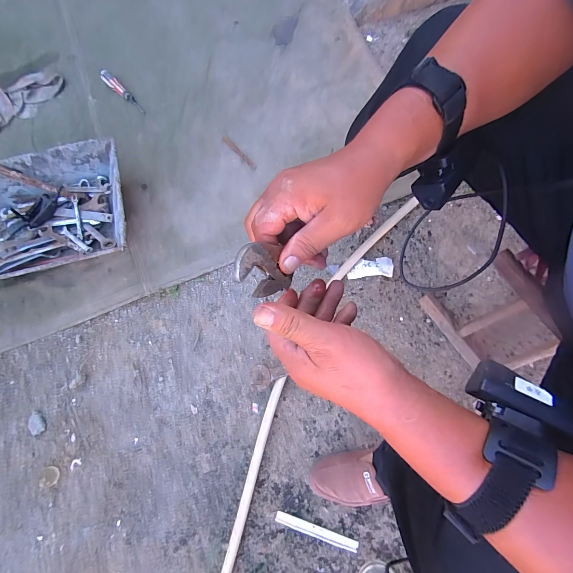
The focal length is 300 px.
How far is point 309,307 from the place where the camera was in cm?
29.2

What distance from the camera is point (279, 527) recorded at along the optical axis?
62.9 cm

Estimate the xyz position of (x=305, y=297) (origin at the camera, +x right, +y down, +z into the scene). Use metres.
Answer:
(0.018, 0.011, 0.289)

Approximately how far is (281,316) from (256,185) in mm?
643

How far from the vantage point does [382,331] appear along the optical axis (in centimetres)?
71.0

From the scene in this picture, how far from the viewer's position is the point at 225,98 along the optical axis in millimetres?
847

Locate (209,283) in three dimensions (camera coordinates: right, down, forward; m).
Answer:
(-0.197, -0.007, 0.752)

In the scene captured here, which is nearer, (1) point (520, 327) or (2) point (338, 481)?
(2) point (338, 481)

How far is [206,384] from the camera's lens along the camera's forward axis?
697mm

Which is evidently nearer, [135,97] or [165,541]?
[165,541]

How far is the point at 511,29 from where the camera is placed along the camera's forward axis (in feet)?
0.825

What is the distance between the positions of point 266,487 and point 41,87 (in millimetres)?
1233

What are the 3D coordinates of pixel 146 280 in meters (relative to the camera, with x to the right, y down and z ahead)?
(-0.353, -0.014, 0.743)

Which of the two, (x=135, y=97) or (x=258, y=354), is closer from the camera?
(x=258, y=354)

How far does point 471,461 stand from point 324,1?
1231 millimetres

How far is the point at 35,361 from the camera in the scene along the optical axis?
70.7cm

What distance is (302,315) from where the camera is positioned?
8.79 inches

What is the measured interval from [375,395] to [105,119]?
1005mm

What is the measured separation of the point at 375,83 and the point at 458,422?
3.037ft

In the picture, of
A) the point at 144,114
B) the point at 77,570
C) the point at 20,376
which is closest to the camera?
the point at 77,570

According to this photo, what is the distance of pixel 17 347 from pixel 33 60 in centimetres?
85.5

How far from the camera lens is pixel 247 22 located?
0.911m

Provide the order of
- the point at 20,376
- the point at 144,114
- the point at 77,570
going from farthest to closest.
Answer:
1. the point at 144,114
2. the point at 20,376
3. the point at 77,570
